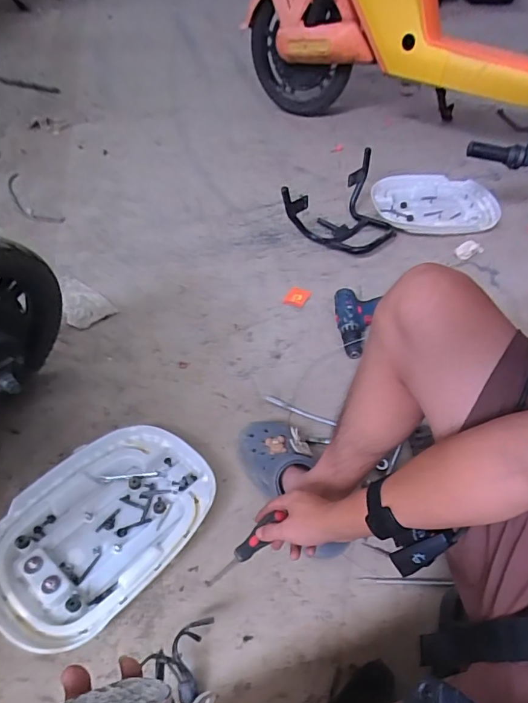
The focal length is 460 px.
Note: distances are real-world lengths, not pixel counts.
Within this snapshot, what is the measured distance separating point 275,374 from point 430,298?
0.556 meters

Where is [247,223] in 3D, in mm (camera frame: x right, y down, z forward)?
(-39, -355, 1385)

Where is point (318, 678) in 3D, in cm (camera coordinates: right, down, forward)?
(7.3, 44.9, 56.9)

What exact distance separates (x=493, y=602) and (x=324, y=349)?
0.692 metres

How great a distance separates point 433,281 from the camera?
44.4 cm

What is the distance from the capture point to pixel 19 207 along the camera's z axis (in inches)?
55.28

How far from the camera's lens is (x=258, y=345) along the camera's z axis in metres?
1.029

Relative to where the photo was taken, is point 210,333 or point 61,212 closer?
point 210,333

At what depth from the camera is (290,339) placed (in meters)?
1.038

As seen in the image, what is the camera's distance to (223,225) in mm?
1371

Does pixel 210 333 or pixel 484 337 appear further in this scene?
pixel 210 333

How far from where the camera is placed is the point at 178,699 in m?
0.553

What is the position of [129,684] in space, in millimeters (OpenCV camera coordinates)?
(-71, 176, 229)

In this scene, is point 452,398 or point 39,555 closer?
point 452,398

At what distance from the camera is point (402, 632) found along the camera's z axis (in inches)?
23.51

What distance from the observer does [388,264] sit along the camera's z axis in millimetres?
1227

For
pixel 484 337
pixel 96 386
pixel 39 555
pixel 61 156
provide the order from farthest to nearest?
pixel 61 156, pixel 96 386, pixel 39 555, pixel 484 337

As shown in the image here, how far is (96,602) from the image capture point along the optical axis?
657mm

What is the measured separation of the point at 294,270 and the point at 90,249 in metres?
0.525

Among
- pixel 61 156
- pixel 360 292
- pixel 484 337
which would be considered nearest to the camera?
pixel 484 337

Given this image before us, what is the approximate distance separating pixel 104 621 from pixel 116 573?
2.83 inches

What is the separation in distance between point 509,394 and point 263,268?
2.907 feet

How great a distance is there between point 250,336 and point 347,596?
1.942 feet
